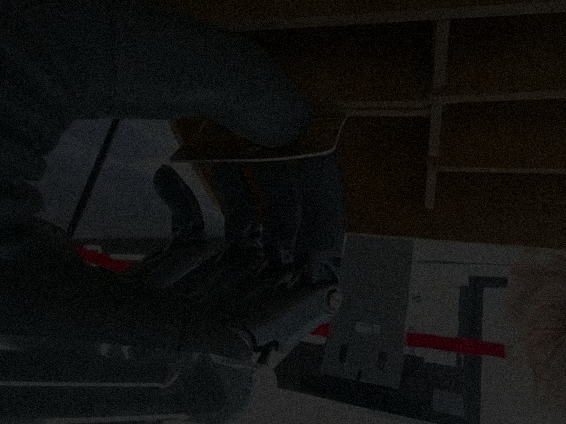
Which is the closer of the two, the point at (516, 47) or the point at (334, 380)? Looks like the point at (516, 47).
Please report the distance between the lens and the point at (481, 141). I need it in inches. It's 5.2 inches away.
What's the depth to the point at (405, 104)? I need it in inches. It's roughly 4.8 inches from the lens.
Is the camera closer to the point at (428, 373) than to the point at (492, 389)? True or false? true
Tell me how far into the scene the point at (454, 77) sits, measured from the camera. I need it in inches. About 4.5 inches.
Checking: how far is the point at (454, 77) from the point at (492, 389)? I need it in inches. Roughly 141.8 inches in a straight line.
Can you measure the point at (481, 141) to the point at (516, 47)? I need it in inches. Somewhere around 1.2 inches.
